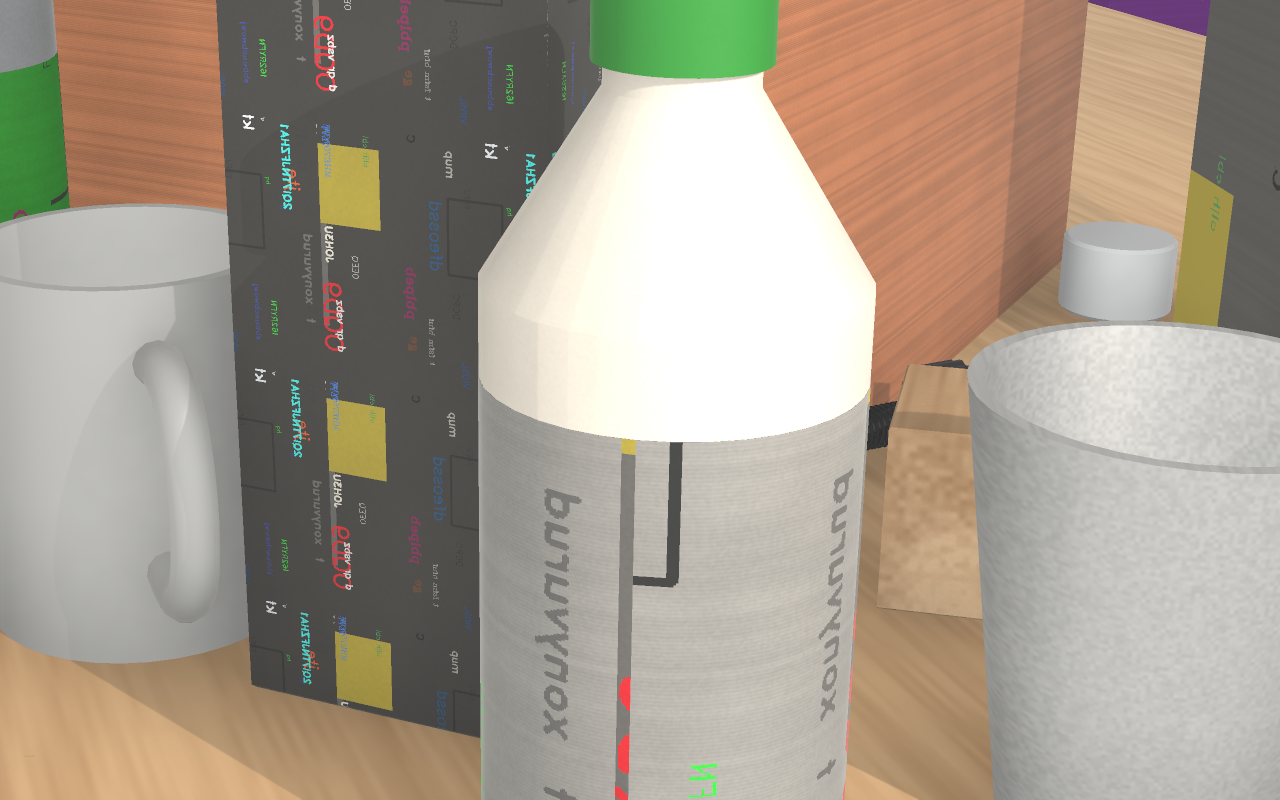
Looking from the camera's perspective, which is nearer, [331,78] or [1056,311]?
[331,78]

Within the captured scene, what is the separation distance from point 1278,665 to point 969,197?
0.305 m

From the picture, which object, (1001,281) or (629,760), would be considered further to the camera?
(1001,281)

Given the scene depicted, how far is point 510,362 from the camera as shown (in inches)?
12.85

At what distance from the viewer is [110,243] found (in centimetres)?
48.3

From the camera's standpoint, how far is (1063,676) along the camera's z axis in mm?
363

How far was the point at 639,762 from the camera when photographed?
33.7cm

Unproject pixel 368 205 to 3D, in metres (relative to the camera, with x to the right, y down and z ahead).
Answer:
(-0.052, -0.037, 0.391)

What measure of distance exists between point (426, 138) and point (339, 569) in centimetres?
9.5

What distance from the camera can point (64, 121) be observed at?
563mm

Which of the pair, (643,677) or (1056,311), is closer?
(643,677)

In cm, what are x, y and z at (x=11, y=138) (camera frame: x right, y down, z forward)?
(-14.9, -6.2, 48.6)

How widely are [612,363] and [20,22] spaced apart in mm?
234

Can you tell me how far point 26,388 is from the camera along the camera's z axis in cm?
43.1

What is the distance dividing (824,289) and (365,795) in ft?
0.489

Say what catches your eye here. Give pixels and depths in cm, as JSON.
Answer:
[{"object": "cylinder", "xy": [1117, 271], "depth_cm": 68.3}]

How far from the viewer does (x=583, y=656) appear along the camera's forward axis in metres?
0.333

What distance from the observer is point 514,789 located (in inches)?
13.88
